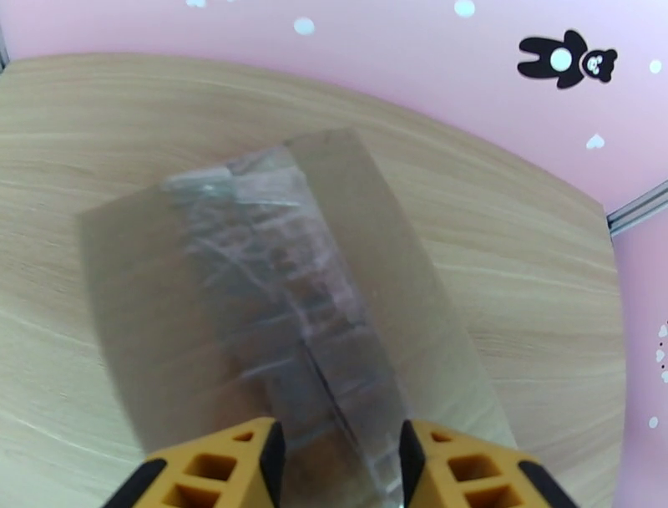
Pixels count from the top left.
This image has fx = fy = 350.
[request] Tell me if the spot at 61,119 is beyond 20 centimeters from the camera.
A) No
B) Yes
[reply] B
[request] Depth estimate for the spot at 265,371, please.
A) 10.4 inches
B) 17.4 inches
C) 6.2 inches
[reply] A
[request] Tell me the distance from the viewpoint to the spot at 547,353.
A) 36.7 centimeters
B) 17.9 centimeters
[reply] A
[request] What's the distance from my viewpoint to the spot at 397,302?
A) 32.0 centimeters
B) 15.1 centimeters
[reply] A
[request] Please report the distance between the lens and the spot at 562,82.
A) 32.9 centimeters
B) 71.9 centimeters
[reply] A
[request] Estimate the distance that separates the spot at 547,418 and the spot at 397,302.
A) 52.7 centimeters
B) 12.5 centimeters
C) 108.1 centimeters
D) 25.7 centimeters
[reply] D
